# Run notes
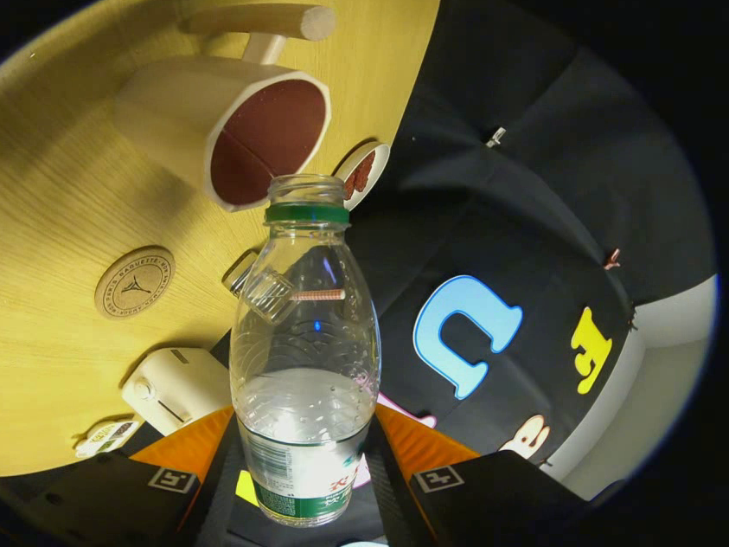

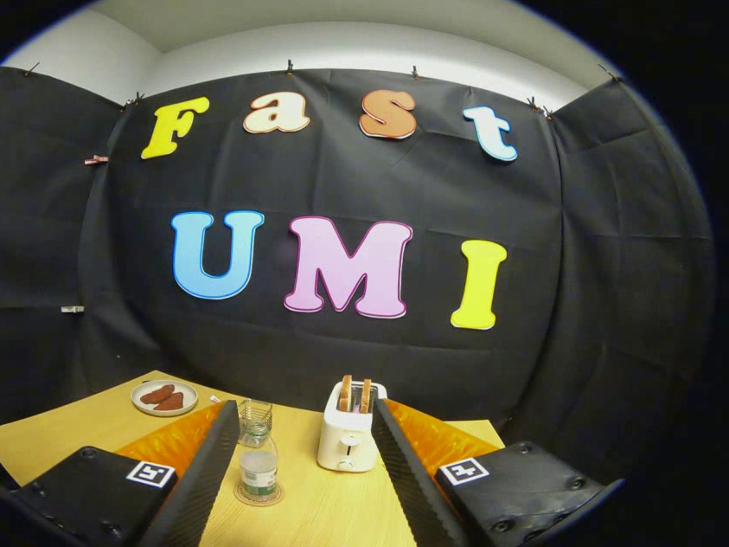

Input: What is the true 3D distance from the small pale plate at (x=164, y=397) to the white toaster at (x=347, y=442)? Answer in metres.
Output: 0.545
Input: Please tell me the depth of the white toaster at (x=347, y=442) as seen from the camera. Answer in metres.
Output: 0.401
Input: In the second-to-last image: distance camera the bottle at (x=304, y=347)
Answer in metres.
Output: 0.088
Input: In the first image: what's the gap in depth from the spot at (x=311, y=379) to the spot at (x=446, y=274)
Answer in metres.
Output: 0.652
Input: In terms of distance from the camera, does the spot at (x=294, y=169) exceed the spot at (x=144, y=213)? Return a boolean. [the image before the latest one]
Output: False
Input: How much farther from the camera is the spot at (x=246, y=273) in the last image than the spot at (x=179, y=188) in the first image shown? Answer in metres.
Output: 0.582
